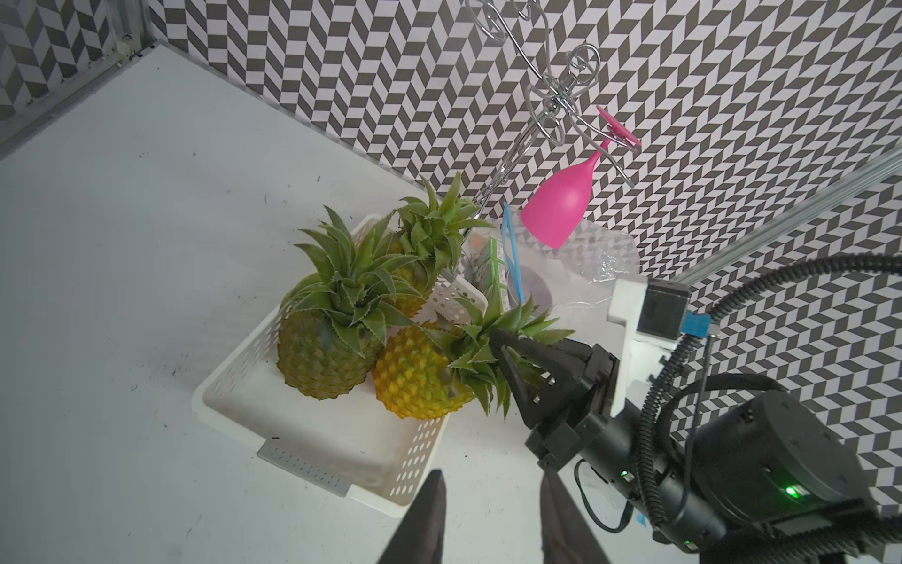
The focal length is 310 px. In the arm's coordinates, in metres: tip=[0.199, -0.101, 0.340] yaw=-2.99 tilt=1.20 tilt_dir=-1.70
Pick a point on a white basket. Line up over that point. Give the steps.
White basket: pixel (343, 443)
Where the gripper would land: (283, 525)
Error right in the picture ≈ 0.039 m
Error up in the picture ≈ 0.074 m
Picture right, in the arm's axes = (cos(yaw), sin(yaw)) = (cos(-2.99), sin(-2.99)) = (-0.989, -0.151)
Picture up, in the arm's axes = (-sin(yaw), cos(yaw)) = (0.151, -0.989)
Move = error right × picture right + error up × picture up = 0.039 × (-0.989, -0.151) + 0.074 × (0.151, -0.989) = (-0.027, -0.079) m
New position = tip + move = (0.199, -0.101) + (-0.027, -0.079) = (0.172, -0.180) m
Length of the move = √((-0.027)² + (-0.079)²) = 0.083 m
Lined up to begin with (within 0.02 m)? 0.083 ≥ 0.02, so no
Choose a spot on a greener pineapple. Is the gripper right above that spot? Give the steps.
Greener pineapple: pixel (433, 224)
Where the gripper would land: (283, 525)
Error right in the picture ≈ 0.048 m
Error up in the picture ≈ 0.268 m
Picture right, in the arm's axes = (cos(yaw), sin(yaw)) = (cos(-2.99), sin(-2.99)) = (-0.989, -0.151)
Picture up, in the arm's axes = (-sin(yaw), cos(yaw)) = (0.151, -0.989)
Move = error right × picture right + error up × picture up = 0.048 × (-0.989, -0.151) + 0.268 × (0.151, -0.989) = (-0.007, -0.272) m
New position = tip + move = (0.199, -0.101) + (-0.007, -0.272) = (0.192, -0.373) m
Length of the move = √((-0.007)² + (-0.272)²) = 0.272 m
Lined up (within 0.02 m)? 0.272 ≥ 0.02, so no
